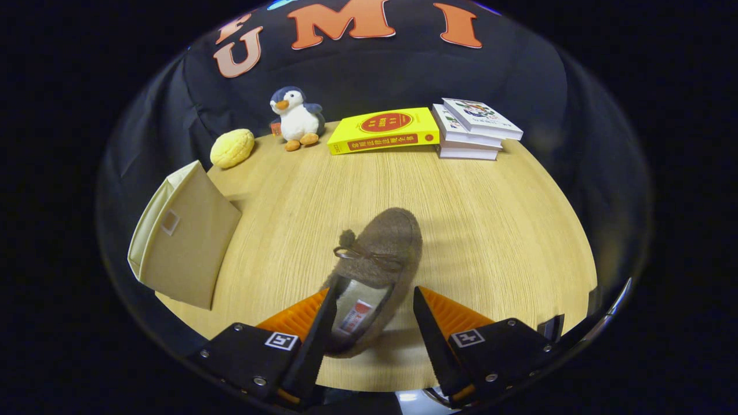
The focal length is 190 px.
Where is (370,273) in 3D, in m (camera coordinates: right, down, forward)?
(0.001, 0.070, 0.165)

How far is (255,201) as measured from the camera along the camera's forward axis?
39.1cm

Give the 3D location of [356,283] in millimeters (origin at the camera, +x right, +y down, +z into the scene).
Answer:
(-11, 78, 157)

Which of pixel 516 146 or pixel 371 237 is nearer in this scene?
pixel 371 237

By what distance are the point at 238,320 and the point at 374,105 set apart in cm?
81.0

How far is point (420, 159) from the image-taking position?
41.1 centimetres

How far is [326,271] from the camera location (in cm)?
26.8

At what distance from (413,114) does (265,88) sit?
25.31 inches

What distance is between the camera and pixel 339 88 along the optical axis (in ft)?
1.866

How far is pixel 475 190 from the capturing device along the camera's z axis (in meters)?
0.335

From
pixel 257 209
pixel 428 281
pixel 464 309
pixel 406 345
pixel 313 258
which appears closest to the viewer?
pixel 464 309

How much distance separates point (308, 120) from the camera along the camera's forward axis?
1.562 ft

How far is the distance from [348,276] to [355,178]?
271mm

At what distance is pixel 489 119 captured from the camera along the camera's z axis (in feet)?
1.156

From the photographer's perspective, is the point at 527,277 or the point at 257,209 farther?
the point at 257,209

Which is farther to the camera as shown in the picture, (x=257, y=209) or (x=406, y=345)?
(x=257, y=209)

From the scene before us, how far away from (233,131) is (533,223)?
0.891 m

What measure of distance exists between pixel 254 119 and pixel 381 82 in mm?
625

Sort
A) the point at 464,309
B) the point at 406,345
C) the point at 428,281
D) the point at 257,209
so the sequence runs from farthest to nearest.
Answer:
the point at 257,209
the point at 428,281
the point at 406,345
the point at 464,309

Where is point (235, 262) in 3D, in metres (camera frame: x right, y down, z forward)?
(-0.263, 0.120, 0.290)

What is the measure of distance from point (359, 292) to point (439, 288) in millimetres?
138

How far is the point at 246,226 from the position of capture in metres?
0.347

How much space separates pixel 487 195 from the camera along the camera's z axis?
323 mm
